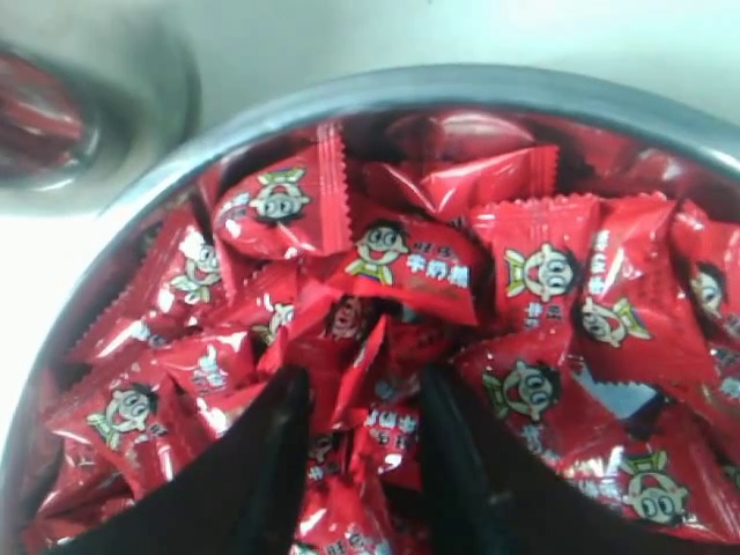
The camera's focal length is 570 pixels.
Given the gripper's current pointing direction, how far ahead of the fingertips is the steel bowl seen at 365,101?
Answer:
0.026 m
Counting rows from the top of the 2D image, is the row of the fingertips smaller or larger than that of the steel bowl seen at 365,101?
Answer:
Larger
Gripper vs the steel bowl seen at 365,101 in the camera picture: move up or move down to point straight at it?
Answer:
Up
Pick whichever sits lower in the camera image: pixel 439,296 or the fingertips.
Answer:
The fingertips
